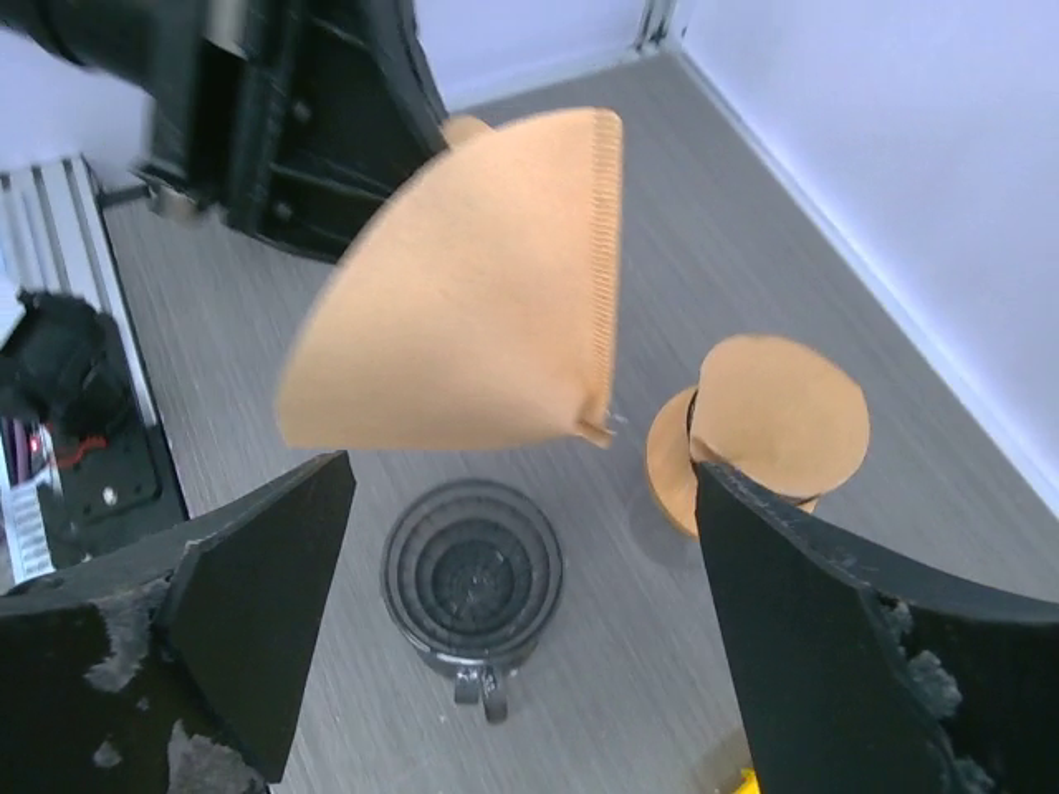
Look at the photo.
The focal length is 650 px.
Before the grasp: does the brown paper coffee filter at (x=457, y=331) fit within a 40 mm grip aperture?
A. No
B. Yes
A
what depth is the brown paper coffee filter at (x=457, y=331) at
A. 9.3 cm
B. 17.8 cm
B
